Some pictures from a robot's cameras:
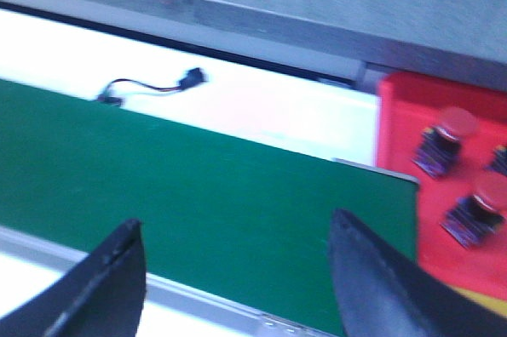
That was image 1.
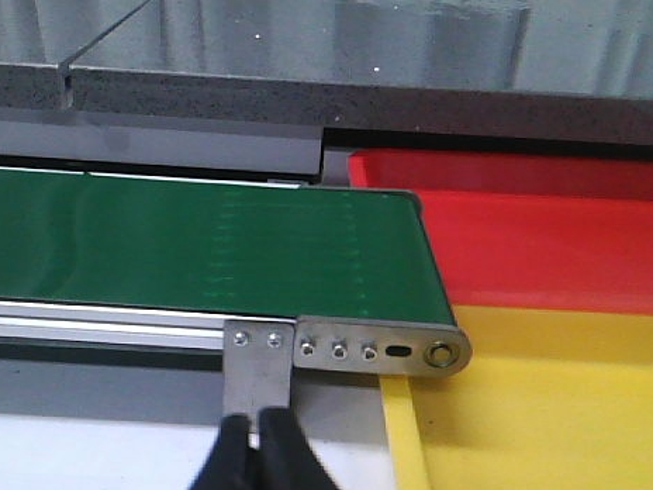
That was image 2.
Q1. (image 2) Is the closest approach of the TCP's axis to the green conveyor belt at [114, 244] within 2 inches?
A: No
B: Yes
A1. A

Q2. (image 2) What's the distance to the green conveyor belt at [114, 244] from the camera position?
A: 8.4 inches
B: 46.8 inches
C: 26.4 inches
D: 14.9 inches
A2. D

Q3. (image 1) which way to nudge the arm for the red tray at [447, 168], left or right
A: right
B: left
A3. A

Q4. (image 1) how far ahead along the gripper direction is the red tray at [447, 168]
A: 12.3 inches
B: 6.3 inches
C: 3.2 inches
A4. A

